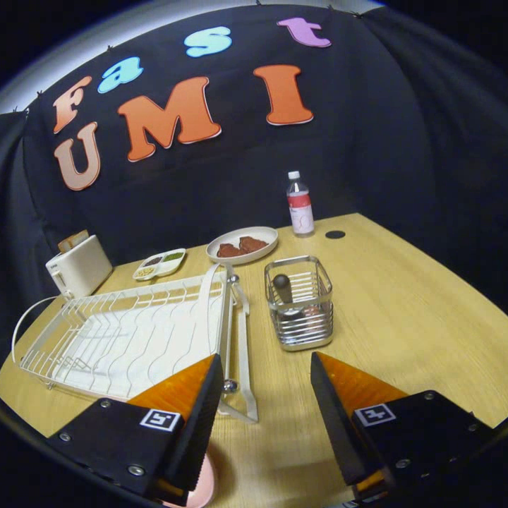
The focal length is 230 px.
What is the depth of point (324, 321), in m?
0.243
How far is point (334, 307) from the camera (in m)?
0.325
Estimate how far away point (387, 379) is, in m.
0.188
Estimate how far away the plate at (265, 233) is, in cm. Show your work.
True size ≈ 20.0 cm
Opposite edges: (206, 253), (277, 239)
Size in pixels = √((277 - 206)² + (253 - 239)²) = 72 px
Distance = focal length × true size / size in pixels = 230 × 20.0 / 72 = 63.9 cm
